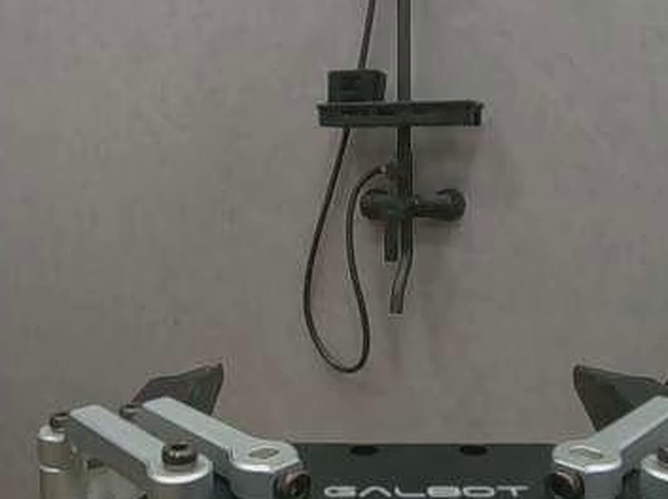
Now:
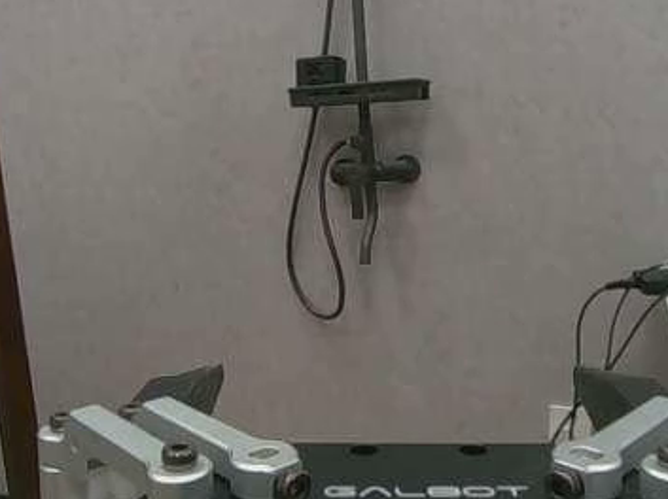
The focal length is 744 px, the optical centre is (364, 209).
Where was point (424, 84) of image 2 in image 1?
[476, 107]
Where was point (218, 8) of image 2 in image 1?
[242, 10]
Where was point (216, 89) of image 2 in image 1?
[234, 102]
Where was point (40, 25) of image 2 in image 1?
[42, 20]
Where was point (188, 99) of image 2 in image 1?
[202, 111]
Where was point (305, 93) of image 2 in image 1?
[337, 111]
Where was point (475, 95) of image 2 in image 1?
[535, 124]
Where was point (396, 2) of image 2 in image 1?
[447, 13]
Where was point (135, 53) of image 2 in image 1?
[145, 57]
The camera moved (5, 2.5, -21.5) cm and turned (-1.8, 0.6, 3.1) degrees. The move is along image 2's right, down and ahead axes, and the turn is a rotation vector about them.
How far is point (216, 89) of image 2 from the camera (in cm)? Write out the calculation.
In image 1: (234, 102)
Lens distortion: small
With the camera's turn undone = (234, 102) rotated by (1.8, -0.6, -3.1) degrees = (219, 85)
Parallax in y = 85 - 89 = -4 px, too small to triangulate
Estimated depth ≈ 170.1 cm
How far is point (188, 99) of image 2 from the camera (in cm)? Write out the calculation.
In image 1: (202, 111)
Lens distortion: small
With the camera's turn undone = (202, 111) rotated by (1.8, -0.6, -3.1) degrees = (187, 96)
Parallax in y = 96 - 99 = -3 px, too small to triangulate
Estimated depth ≈ 172.8 cm
